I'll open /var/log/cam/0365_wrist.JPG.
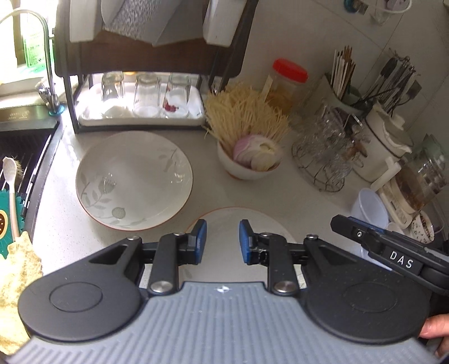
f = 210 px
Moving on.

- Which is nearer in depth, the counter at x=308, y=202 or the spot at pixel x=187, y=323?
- the spot at pixel x=187, y=323
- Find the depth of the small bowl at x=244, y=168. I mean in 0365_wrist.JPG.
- 0.324 m
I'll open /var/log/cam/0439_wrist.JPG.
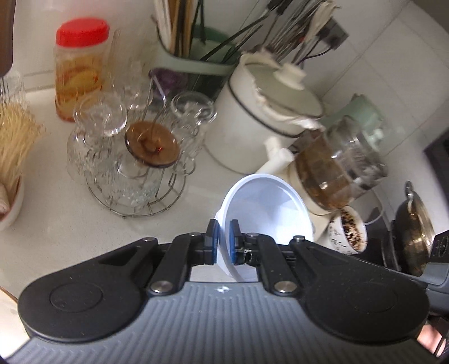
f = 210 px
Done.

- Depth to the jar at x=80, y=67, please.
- 0.240 m
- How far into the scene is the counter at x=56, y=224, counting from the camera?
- 0.213 m
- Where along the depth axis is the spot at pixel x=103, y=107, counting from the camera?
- 0.188 m
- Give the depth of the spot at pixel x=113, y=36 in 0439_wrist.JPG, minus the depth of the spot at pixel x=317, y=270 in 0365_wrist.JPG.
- 0.179 m
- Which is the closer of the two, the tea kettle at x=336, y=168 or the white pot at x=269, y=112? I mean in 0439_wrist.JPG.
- the white pot
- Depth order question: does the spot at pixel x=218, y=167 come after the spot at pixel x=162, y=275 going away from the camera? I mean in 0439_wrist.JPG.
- yes
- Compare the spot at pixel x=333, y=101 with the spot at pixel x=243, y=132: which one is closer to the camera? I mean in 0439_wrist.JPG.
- the spot at pixel x=243, y=132
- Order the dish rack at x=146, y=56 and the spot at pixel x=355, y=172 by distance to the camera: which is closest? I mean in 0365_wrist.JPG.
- the dish rack at x=146, y=56
